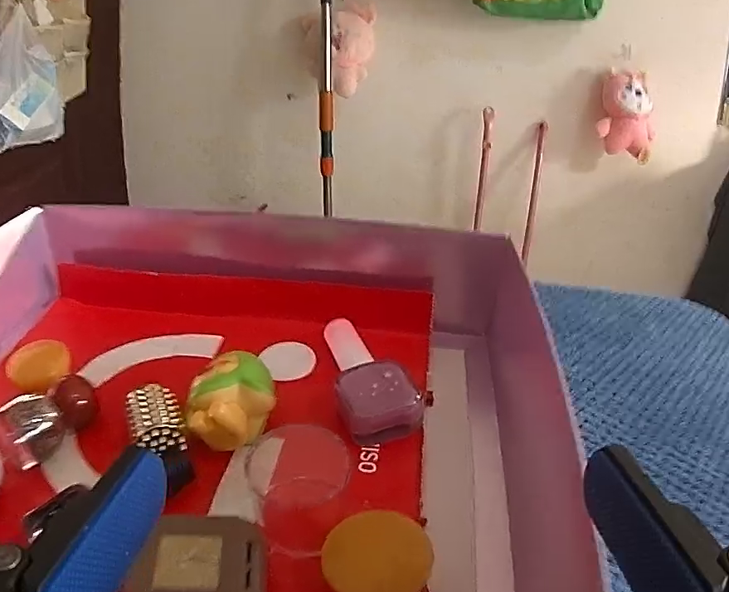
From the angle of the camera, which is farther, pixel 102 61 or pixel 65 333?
pixel 102 61

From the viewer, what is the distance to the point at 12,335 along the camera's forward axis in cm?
27.4

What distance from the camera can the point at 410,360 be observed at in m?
0.28

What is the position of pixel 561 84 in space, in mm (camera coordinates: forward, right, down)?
(1181, 514, -558)

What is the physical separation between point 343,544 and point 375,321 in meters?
0.15

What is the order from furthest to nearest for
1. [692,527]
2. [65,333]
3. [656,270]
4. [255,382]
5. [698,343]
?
[656,270], [698,343], [65,333], [255,382], [692,527]

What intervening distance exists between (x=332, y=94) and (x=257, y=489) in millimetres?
1137

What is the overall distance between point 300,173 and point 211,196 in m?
0.29

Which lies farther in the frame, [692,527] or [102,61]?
[102,61]

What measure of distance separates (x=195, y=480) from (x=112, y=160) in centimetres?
142.6

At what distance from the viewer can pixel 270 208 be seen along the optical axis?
144.9cm

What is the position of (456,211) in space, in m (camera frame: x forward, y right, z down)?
(1.384, 0.255, -0.234)

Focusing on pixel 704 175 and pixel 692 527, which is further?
pixel 704 175

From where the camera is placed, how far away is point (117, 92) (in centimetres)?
129.7

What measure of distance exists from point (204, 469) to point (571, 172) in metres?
1.32

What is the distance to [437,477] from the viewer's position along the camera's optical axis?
21.1cm

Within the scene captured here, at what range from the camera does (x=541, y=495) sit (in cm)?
15.8

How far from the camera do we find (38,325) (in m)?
0.29

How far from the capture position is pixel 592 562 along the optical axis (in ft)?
0.34

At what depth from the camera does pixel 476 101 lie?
123.6 centimetres

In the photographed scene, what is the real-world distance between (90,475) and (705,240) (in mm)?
1662

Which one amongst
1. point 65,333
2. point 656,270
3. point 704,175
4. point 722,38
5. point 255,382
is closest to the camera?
point 255,382

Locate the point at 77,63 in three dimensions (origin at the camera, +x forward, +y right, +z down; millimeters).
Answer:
(1044, -729, -592)
